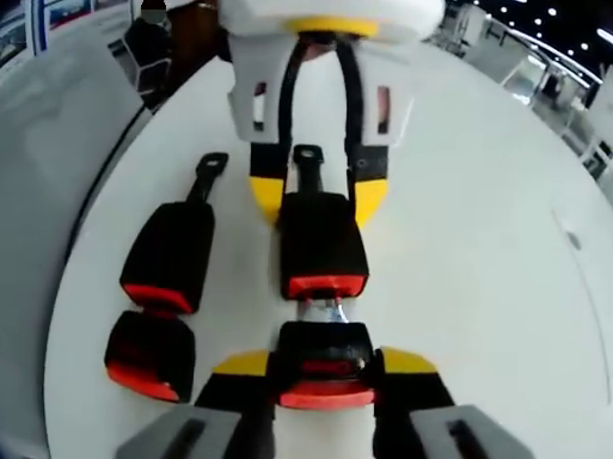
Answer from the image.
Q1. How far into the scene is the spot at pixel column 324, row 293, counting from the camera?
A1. 142 mm

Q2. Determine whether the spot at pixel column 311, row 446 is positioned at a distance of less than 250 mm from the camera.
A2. yes

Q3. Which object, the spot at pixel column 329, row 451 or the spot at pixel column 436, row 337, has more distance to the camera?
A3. the spot at pixel column 436, row 337

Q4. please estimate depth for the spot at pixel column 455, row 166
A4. 266 mm

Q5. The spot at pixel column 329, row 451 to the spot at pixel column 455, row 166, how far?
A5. 313 mm

